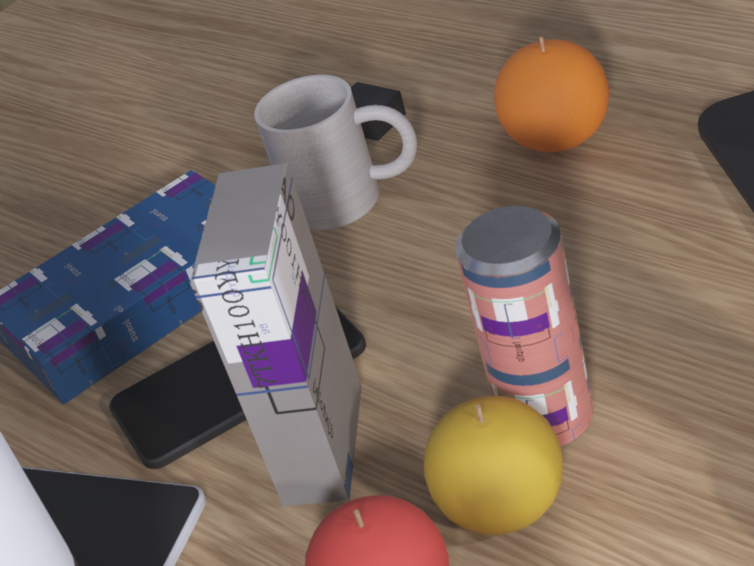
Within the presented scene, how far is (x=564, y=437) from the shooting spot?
2.408 feet

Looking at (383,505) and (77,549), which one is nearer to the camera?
(383,505)

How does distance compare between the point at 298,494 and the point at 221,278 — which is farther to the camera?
the point at 298,494

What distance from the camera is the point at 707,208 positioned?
866 mm

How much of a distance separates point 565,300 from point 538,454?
78 mm

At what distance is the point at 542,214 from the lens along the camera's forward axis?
682 millimetres

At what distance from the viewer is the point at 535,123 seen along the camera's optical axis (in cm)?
90.9

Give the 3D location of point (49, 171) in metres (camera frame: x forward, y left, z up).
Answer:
(1.086, 0.260, 0.088)

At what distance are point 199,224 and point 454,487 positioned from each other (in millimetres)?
321

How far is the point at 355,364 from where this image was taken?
2.729 ft

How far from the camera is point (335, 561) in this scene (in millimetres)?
641

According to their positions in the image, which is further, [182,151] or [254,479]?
[182,151]

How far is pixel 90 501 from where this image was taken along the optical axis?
2.568 ft

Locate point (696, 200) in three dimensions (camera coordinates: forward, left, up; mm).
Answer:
(875, -204, 52)

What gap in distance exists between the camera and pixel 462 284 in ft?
2.840

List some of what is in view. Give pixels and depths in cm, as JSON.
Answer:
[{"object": "box", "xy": [279, 333], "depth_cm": 67.0}]

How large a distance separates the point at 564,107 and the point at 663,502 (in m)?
0.305

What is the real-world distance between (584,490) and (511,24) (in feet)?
1.611
